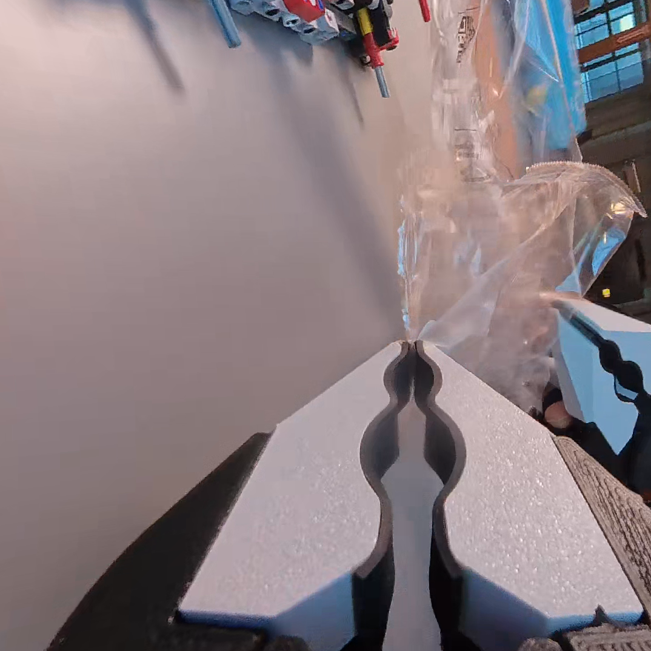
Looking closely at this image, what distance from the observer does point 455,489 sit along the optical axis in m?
0.078

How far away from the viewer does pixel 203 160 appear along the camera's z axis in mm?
176

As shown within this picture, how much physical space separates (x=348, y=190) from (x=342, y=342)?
8.8 cm

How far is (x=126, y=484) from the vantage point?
4.79 inches

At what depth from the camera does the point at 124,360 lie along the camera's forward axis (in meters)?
0.131

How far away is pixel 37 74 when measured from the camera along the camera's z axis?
0.135 metres

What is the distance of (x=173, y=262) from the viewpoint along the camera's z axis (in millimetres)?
153

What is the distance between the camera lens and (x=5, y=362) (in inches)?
4.30

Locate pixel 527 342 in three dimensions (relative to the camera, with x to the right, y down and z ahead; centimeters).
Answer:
(7.8, 0.7, 17.4)

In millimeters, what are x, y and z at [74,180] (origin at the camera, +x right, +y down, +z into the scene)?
(-56, -32, 134)

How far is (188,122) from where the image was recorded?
0.174 m

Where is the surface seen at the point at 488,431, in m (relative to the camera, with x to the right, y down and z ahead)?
(0.033, 0.022, 0.091)

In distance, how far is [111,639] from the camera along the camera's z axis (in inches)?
2.46
